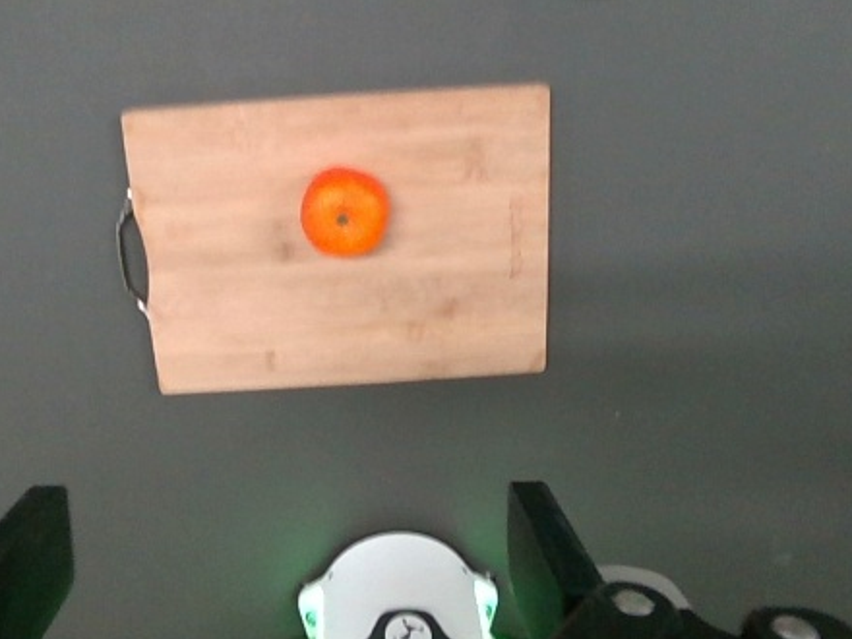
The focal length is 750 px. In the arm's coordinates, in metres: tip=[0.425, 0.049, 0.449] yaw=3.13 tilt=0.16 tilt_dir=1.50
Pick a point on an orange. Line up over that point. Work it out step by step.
Orange: pixel (343, 215)
Where the gripper would land: (329, 202)
Gap right in the picture ≈ 0.010 m
Gap up in the picture ≈ -0.009 m
Picture right, in the arm's axes = (cos(yaw), sin(yaw)) = (cos(3.13), sin(3.13)) = (-1.000, 0.012)
Picture up, in the arm's axes = (-sin(yaw), cos(yaw)) = (-0.012, -1.000)
Move = gap right × picture right + gap up × picture up = 0.010 × (-1.000, 0.012) + (-0.009) × (-0.012, -1.000) = (-0.010, 0.009) m
New position = tip + move = (0.425, 0.049) + (-0.010, 0.009) = (0.415, 0.058) m
Length of the move = √((-0.010)² + 0.009²) = 0.013 m
Lined up before the move (within 0.02 m)? 0.013 < 0.02, so yes
